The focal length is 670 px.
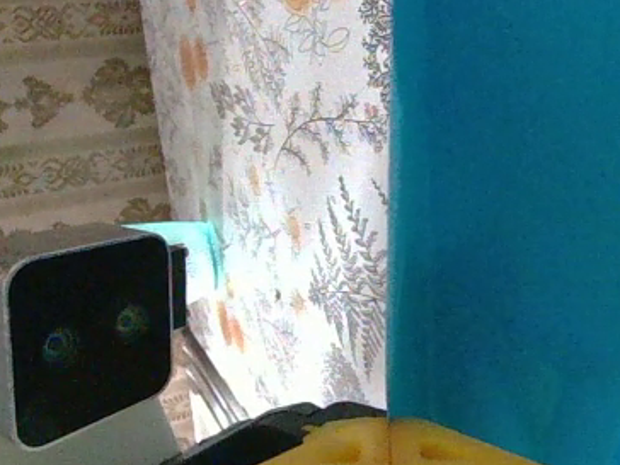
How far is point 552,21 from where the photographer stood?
0.329ft

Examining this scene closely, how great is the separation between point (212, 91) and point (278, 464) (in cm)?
38.1

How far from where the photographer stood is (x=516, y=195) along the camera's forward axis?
0.109m

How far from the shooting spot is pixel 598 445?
12.8 cm

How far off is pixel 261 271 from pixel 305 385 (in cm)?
7.6

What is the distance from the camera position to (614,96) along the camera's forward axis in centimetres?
10.5

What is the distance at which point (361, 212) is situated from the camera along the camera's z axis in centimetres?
26.8

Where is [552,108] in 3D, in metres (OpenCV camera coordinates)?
(0.040, -0.020, 0.105)

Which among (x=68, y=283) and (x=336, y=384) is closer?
(x=68, y=283)

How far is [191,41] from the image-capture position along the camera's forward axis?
456 mm

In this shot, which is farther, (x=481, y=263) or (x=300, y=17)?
(x=300, y=17)

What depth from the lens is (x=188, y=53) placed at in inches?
18.60

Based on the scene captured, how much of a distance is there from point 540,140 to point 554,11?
21 mm

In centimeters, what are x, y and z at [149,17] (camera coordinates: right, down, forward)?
(-13.5, -18.2, 56.9)

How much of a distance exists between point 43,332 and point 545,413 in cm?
10.2

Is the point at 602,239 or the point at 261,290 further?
the point at 261,290

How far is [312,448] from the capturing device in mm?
82

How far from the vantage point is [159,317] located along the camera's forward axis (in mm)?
166

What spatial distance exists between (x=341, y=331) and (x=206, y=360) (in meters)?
0.353

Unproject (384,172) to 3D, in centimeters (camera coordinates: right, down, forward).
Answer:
(2.8, -2.2, 24.4)

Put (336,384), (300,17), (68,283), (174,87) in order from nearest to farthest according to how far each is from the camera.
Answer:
1. (68,283)
2. (300,17)
3. (336,384)
4. (174,87)

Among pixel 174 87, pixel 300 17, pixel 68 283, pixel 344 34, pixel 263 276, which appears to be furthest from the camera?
pixel 174 87

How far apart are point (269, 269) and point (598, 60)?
312mm
